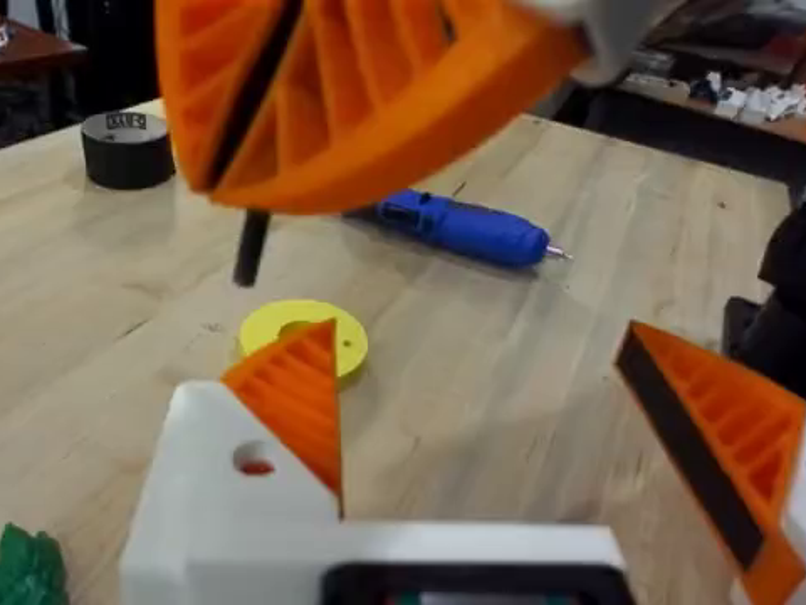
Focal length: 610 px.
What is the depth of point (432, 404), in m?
0.408
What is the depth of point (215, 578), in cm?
9.3
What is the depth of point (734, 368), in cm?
16.4
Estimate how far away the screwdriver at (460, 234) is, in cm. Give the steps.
True size: about 4.4 cm
Opposite edges: (456, 252), (469, 205)
Size in the image = sqrt((469 - 456)^2 + (252 - 205)^2) = 49 px
Distance from the camera = focal length * true size / size in the image = 610 * 4.4 / 49 = 54.8 cm
